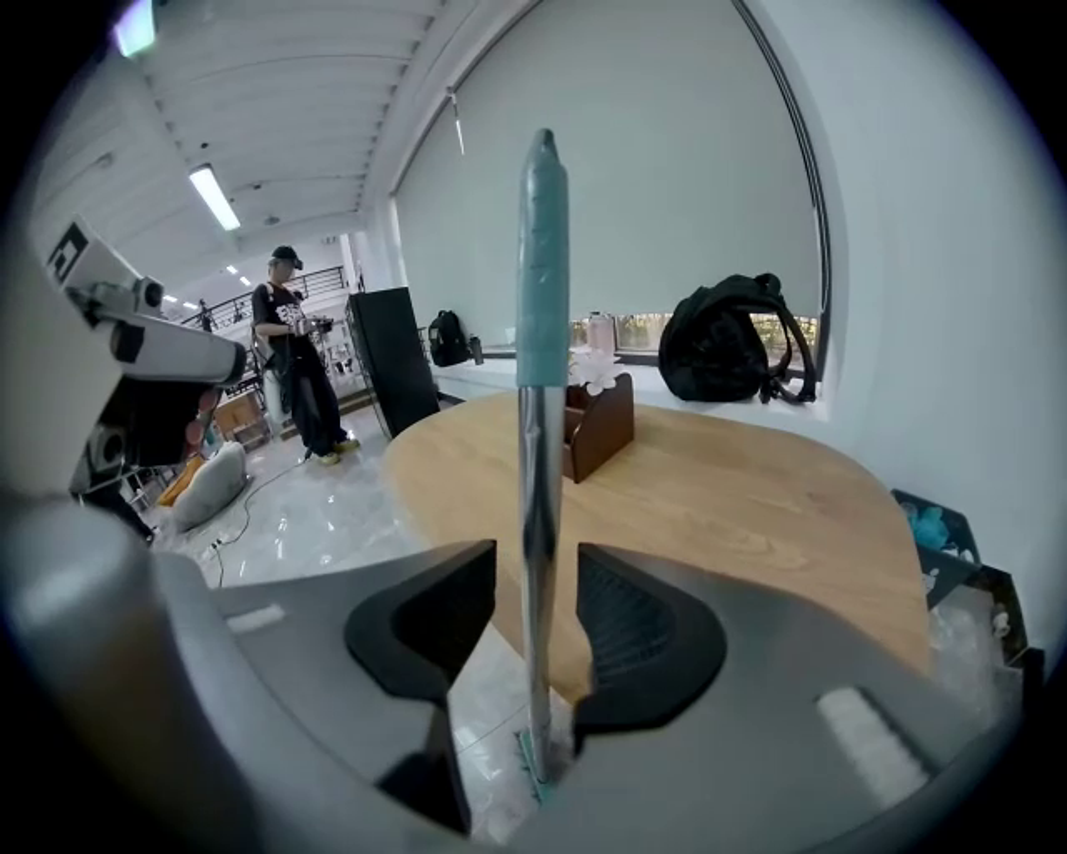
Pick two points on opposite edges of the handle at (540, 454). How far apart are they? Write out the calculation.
True span: about 1.4 cm
Endpoints: (519, 454), (561, 455)
Span in the image = sqrt((561 - 519)^2 + (455 - 454)^2) = 42 px
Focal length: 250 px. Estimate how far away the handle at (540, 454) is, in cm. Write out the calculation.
Distance = focal length * true span / span in the image = 250 * 1.4 / 42 = 8.3 cm
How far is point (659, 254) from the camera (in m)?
0.78
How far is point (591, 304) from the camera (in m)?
1.10
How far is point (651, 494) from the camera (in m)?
0.29
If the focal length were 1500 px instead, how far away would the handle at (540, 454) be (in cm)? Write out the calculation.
Distance = focal length * true span / span in the image = 1500 * 1.4 / 42 = 50.0 cm
